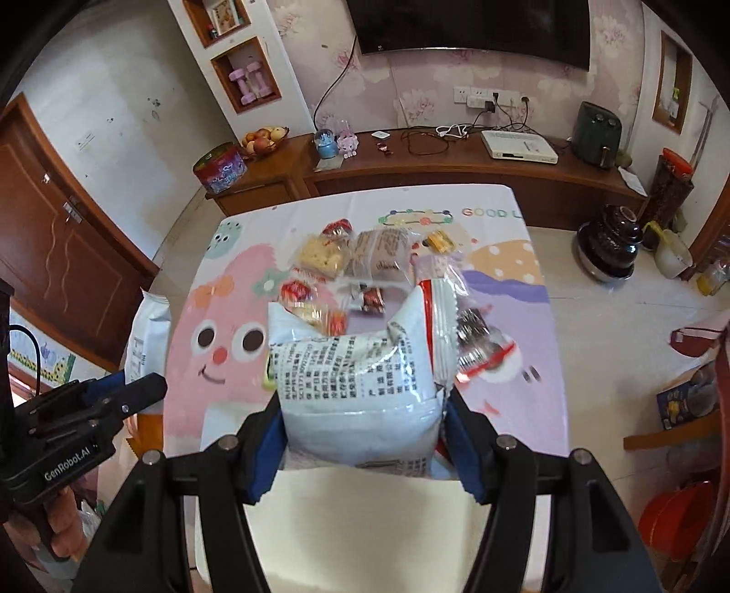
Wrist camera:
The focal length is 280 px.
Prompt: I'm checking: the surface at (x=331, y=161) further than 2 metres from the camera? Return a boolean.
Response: False

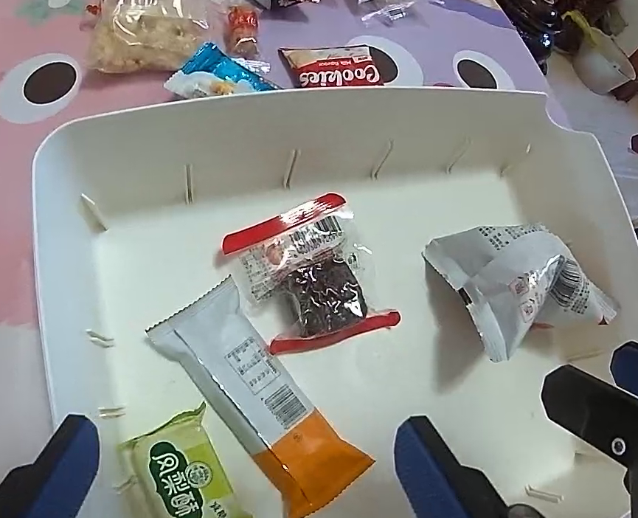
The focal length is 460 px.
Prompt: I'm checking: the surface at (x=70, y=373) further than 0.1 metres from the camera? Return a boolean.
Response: True

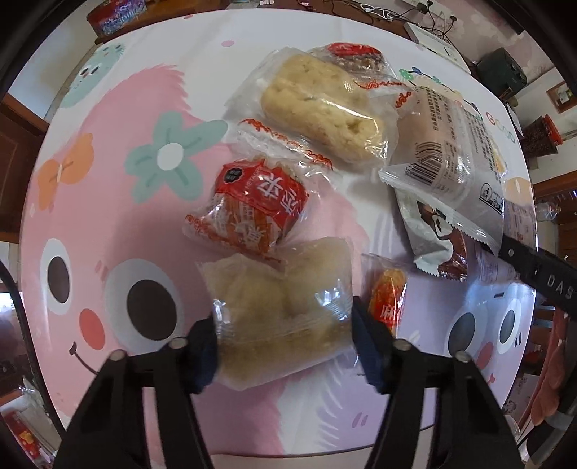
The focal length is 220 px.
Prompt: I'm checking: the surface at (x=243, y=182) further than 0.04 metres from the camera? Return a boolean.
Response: True

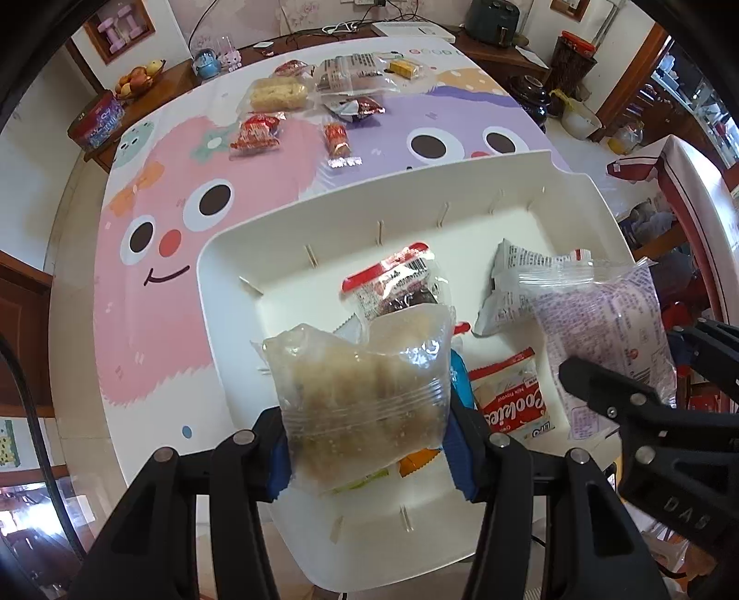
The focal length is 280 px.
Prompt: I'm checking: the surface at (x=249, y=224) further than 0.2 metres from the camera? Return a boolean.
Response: False

